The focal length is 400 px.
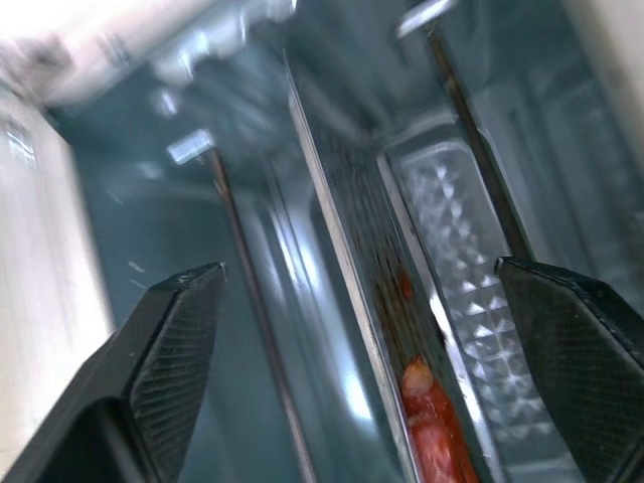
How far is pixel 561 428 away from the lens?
0.07 metres

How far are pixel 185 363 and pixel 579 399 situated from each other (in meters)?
0.07

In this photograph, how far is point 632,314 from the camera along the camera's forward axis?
6.9 centimetres

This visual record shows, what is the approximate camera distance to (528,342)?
3.35 inches

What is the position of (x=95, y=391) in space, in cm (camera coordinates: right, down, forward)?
(-3.3, 2.2, 5.8)

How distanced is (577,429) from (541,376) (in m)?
0.01

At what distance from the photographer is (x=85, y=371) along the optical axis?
2.43 inches

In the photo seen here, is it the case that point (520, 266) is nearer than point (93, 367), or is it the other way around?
point (93, 367)

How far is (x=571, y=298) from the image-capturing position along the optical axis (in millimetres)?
75

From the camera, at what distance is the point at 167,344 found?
0.221 ft

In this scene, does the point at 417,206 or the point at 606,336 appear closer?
the point at 606,336

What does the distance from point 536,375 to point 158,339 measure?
74mm

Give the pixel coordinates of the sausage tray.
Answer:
[449,333]

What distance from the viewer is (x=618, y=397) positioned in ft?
0.20

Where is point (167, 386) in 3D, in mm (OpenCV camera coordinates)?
(-25, 24, 66)

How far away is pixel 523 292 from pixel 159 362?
77 millimetres

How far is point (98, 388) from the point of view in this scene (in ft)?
0.19

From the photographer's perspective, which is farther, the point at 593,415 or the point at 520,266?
the point at 520,266
